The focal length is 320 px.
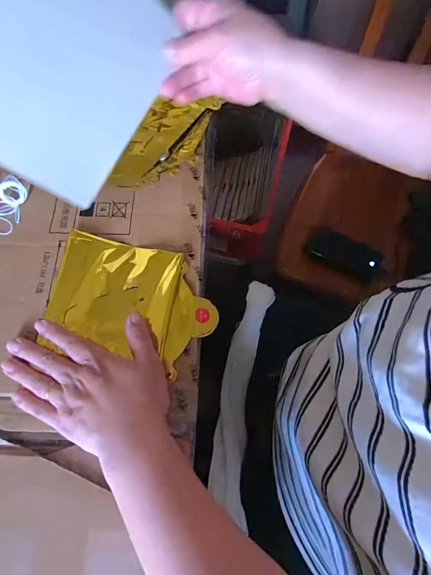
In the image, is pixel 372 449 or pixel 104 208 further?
pixel 104 208

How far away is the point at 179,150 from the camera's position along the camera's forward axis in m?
0.391

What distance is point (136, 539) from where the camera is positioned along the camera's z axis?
0.205 m

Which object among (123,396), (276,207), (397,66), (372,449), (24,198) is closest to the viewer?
(372,449)

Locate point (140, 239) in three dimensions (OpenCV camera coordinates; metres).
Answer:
(-0.083, -0.053, 0.350)

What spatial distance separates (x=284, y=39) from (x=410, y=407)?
0.988 feet

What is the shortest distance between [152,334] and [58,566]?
192 mm

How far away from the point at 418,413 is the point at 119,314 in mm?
255

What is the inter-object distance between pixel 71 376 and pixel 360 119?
361 mm

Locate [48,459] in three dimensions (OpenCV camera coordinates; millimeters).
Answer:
(-146, 150, 274)

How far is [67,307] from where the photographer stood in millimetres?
318

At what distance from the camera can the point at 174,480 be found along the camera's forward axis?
0.220 meters

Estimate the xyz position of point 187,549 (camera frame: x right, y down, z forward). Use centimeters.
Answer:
(-1.7, 15.8, 19.1)

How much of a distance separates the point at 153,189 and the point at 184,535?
1.075 ft

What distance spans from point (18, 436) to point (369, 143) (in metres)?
0.438

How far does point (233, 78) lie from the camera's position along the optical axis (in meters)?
0.296

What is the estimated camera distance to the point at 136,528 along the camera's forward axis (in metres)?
0.205

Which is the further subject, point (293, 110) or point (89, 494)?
point (293, 110)

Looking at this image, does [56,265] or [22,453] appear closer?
[22,453]

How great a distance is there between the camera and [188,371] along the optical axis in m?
0.304

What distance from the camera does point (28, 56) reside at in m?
0.260

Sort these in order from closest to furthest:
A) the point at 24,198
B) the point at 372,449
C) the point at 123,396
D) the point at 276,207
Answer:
the point at 372,449, the point at 123,396, the point at 24,198, the point at 276,207

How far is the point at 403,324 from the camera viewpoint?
9.73 inches
